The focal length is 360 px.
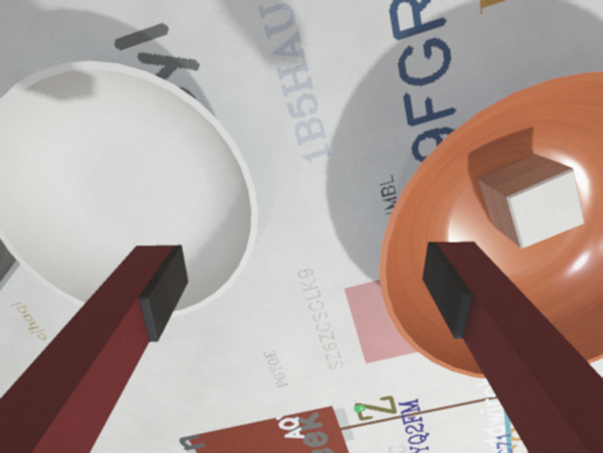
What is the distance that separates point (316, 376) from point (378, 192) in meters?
0.137

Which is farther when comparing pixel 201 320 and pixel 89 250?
pixel 201 320

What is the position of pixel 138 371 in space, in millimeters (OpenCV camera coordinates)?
(-111, 99, 242)

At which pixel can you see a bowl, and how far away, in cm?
[120,180], 18.3 cm

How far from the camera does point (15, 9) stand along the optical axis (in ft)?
0.511

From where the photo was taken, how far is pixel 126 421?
0.262 m

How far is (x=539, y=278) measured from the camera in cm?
20.8

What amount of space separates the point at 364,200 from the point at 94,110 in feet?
0.455

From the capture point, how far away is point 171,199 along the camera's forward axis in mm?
188

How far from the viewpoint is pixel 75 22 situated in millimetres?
158

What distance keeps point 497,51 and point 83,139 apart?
20.1 cm

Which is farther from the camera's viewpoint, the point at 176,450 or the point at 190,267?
the point at 176,450

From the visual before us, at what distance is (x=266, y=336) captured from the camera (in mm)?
231

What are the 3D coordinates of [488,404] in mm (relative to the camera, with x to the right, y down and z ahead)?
(136, 129, 258)

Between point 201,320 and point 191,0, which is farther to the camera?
point 201,320

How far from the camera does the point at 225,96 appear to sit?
0.561 ft

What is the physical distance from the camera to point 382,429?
0.268m

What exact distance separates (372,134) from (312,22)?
2.29 inches

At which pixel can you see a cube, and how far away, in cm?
(532,199), 15.8 cm
